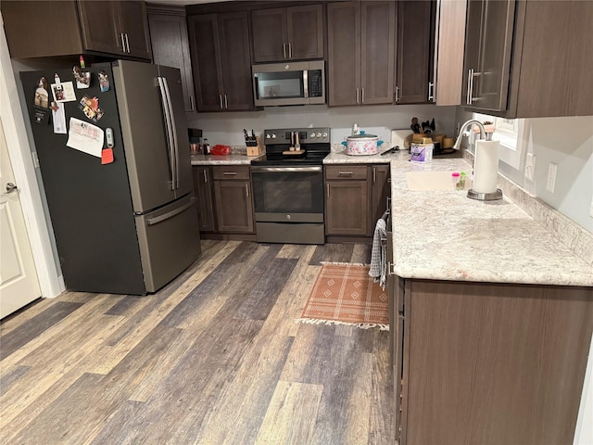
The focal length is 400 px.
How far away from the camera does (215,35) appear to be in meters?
4.00

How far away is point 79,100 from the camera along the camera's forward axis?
2801 millimetres

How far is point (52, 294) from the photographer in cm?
321

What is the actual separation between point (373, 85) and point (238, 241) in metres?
2.09

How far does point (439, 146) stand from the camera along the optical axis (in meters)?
3.86

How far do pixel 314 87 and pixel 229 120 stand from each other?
3.92 feet

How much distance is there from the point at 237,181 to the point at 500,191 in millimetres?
2580

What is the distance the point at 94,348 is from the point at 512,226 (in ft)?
7.97

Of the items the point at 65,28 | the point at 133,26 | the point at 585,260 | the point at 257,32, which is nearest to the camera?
the point at 585,260

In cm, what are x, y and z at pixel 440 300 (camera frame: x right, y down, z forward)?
(48, 26, 134)

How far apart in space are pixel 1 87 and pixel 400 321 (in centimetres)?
303

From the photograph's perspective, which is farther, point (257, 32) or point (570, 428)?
point (257, 32)

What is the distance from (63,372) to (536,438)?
233 centimetres

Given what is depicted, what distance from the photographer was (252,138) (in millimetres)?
4297

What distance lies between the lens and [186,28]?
404 centimetres

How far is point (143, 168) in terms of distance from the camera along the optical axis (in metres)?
2.93

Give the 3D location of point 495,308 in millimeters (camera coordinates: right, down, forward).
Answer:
(648, 280, 1315)

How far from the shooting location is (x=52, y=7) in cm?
266

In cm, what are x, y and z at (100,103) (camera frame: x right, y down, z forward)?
(-134, -82, 276)

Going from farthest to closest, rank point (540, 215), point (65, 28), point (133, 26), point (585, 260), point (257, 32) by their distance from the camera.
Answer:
point (257, 32)
point (133, 26)
point (65, 28)
point (540, 215)
point (585, 260)

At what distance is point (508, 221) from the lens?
1.79m

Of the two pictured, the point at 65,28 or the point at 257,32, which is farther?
the point at 257,32
